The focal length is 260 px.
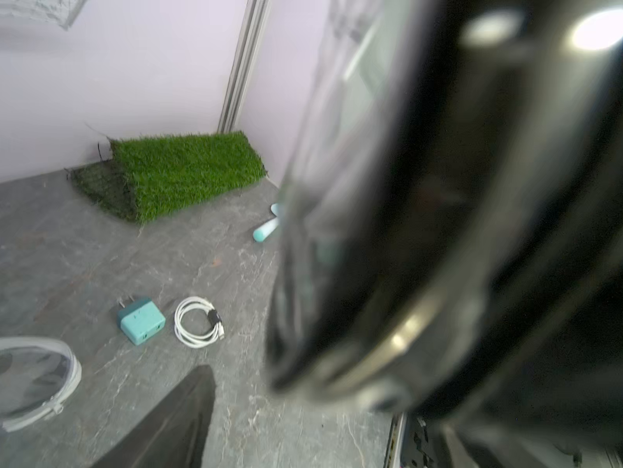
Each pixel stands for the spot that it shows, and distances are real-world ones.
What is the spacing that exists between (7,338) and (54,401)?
83 mm

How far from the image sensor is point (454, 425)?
0.067 meters

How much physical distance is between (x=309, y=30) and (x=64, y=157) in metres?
0.558

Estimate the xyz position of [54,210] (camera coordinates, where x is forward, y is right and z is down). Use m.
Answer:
(0.417, -0.407, -0.036)

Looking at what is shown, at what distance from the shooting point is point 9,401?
0.270m

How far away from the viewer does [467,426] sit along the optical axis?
81 mm

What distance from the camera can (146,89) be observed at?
0.535 meters

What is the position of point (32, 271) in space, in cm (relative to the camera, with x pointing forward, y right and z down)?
(35.2, -37.1, 4.7)

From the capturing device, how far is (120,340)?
34.8cm

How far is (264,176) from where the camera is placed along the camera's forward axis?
0.742 m

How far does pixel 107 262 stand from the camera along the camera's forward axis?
403mm

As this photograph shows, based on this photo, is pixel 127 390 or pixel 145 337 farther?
pixel 145 337

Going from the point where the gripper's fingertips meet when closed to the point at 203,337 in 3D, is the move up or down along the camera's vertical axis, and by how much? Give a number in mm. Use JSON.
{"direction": "down", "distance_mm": 92}

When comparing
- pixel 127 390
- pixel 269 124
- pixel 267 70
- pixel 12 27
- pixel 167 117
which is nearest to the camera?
pixel 127 390

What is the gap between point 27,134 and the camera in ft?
1.370

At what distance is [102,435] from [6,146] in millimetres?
430

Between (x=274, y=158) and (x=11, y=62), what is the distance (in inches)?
20.19

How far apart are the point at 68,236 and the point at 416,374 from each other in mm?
511

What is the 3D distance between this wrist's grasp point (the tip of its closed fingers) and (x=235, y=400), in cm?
32.8

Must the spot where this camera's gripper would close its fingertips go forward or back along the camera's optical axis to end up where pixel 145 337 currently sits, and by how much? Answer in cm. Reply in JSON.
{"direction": "forward", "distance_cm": 25.6}

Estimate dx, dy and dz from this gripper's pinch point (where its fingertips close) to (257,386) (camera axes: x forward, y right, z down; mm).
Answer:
(289, -79, 158)

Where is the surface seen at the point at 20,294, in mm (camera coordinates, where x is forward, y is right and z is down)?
(331, -365, 71)

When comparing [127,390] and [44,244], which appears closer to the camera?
[127,390]

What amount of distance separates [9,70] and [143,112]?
206 mm

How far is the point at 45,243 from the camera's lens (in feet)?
1.249

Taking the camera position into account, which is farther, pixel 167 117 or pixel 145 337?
pixel 167 117

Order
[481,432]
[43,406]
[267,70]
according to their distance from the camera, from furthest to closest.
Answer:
[267,70] > [43,406] > [481,432]
